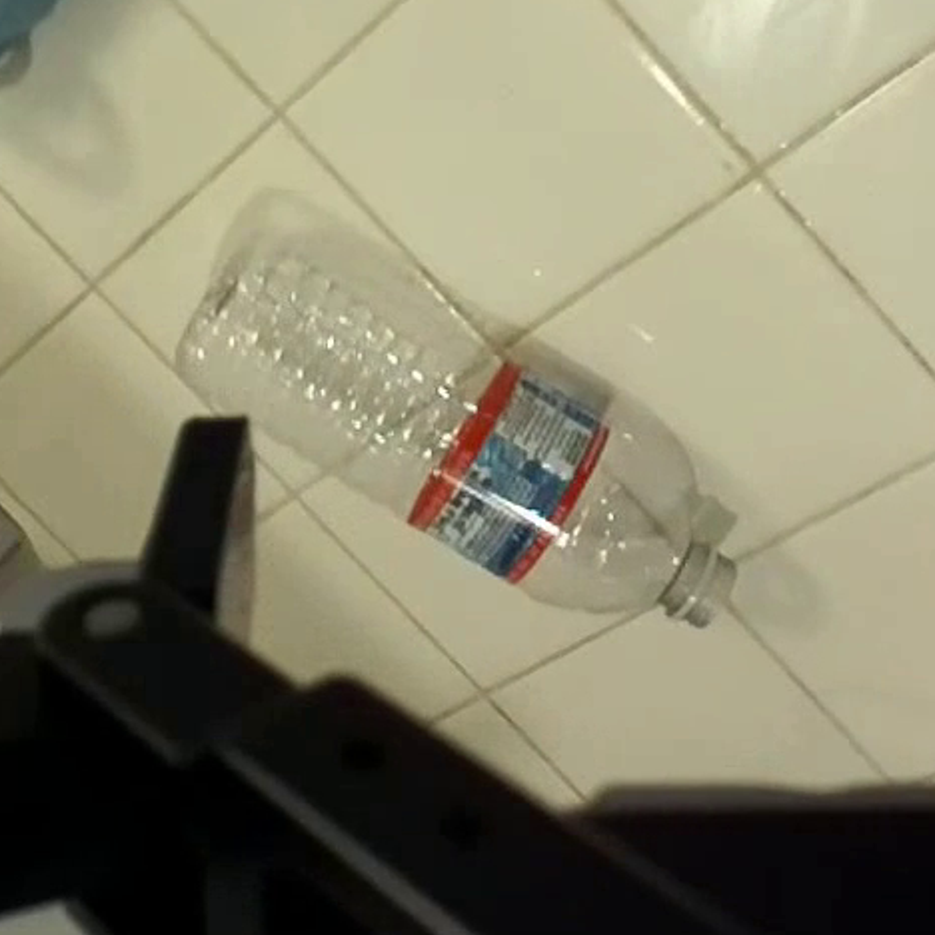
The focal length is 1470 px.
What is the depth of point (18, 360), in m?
0.579
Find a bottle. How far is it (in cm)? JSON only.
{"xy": [490, 442], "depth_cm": 45.6}
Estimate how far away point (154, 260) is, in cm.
53.5
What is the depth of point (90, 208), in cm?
53.5
